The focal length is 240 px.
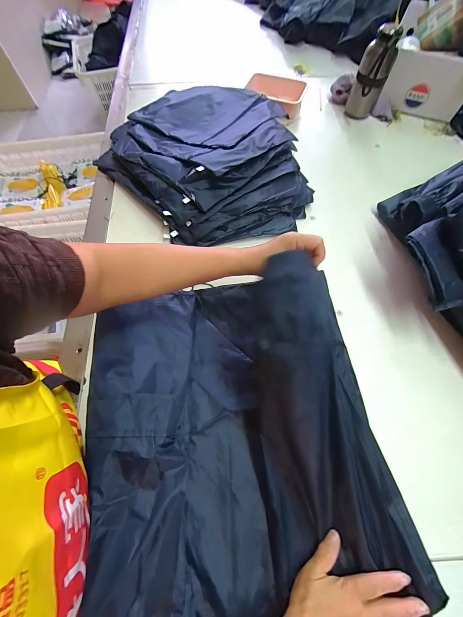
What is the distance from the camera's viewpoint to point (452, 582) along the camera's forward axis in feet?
1.001

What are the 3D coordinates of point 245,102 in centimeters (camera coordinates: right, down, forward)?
(3.6, -55.1, 68.2)

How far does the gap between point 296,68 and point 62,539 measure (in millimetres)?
1235

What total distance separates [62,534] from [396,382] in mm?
469

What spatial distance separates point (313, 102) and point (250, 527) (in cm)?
102.0

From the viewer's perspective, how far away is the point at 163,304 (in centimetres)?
42.5

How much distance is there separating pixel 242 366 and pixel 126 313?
0.217 m

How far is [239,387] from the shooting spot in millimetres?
395

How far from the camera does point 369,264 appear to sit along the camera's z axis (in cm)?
50.5

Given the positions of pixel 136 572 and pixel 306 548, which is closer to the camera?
pixel 136 572

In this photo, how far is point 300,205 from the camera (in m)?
0.560

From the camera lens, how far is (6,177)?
4.301 ft

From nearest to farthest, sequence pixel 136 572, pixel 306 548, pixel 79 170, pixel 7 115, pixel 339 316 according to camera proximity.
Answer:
1. pixel 136 572
2. pixel 306 548
3. pixel 339 316
4. pixel 79 170
5. pixel 7 115

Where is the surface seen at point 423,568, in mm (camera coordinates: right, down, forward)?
(228, 311, 278)

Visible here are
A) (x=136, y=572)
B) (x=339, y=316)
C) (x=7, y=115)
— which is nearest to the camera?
(x=136, y=572)

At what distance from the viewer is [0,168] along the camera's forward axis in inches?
52.00

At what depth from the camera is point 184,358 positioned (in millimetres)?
397

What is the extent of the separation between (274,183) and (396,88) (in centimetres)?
57.7

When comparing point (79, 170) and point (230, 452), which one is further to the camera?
point (79, 170)

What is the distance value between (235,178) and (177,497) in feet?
1.844

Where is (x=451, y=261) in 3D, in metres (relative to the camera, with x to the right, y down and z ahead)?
(0.332, -0.069, 0.378)

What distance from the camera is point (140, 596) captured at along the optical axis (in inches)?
10.46

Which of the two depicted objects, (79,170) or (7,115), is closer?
(79,170)
